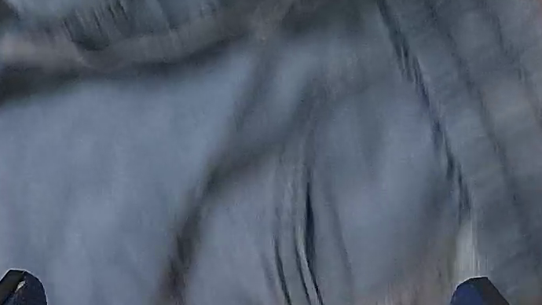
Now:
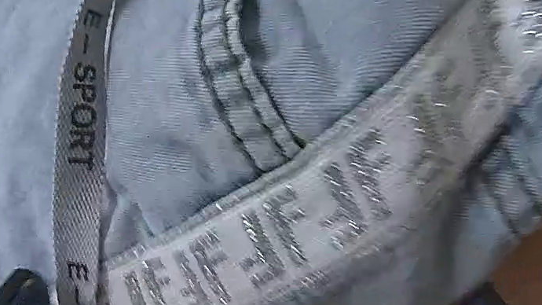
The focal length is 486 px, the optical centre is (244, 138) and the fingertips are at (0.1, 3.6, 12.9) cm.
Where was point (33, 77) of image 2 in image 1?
[116, 206]
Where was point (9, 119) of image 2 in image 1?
[90, 233]
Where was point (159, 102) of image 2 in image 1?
[240, 266]
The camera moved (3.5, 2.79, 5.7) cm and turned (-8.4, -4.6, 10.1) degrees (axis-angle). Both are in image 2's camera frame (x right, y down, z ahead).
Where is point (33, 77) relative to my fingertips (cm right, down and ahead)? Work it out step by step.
Same point in image 1: (116, 206)
Lens distortion: too large to triangulate
Estimated depth: about 15.4 cm
Right of the camera: about -7.2 cm
Down from the camera: about -2.1 cm
Offset = (right, down, depth) - fingertips = (-7.2, -2.1, 15.4) - (0.1, 3.6, 12.9) = (-7.3, -5.7, 2.5) cm
Would closing now pinch that exact spot? no
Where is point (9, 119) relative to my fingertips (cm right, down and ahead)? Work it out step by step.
Same point in image 1: (90, 233)
Lens distortion: too large to triangulate
Estimated depth: about 15.4 cm
Right of the camera: about -8.1 cm
Down from the camera: about -0.7 cm
Offset = (right, down, depth) - fingertips = (-8.1, -0.7, 15.4) - (0.1, 3.6, 12.9) = (-8.2, -4.3, 2.5) cm
Would closing now pinch that exact spot? no
